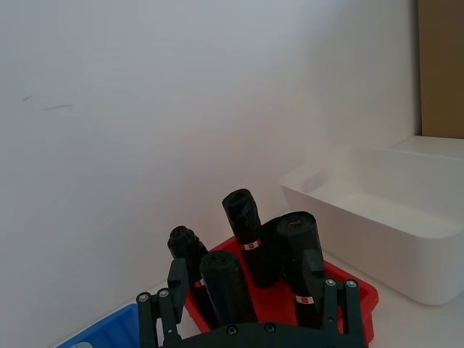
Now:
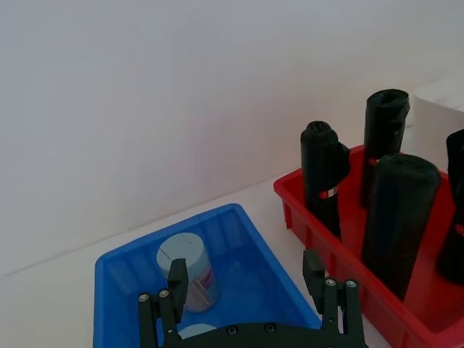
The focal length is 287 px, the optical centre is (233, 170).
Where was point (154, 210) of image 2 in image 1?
[74, 321]
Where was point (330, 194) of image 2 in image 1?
[202, 283]
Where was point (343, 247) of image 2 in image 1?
[209, 329]
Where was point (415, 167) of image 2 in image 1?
[221, 261]
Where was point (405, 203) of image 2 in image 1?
[220, 289]
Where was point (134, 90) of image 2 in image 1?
[41, 219]
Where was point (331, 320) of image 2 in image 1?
on the gripper
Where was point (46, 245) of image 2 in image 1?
out of view
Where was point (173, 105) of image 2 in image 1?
[79, 225]
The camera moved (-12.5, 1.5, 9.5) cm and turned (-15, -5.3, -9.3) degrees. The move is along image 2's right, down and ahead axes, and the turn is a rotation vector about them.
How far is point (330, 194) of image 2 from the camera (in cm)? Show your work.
Same point in image 1: (202, 283)
Lens distortion: small
Without the rotation = (202, 283) rotated by (15, 5.3, 9.3) degrees = (219, 199)
Disparity in x = 219 - 330 = -111 px
Pixels from centre = 219 - 233 = -14 px
Depth = (focal length · move right - pixels from centre · move ahead) / disparity = (287 · (-12.5) - (-14) · 9.5) / (-111) = (-3587.5 - (-133)) / (-111) = -3454.5 / (-111) = 31.1 cm
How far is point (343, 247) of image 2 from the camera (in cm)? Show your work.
Same point in image 1: (209, 329)
Lens distortion: small
Without the rotation = (209, 329) rotated by (15, 5.3, 9.3) degrees = (220, 238)
Disparity in x = 220 - 343 = -123 px
Pixels from centre = 220 - 233 = -13 px
Depth = (focal length · move right - pixels from centre · move ahead) / disparity = (287 · (-12.5) - (-13) · 9.5) / (-123) = (-3587.5 - (-123.5)) / (-123) = -3464 / (-123) = 28.2 cm
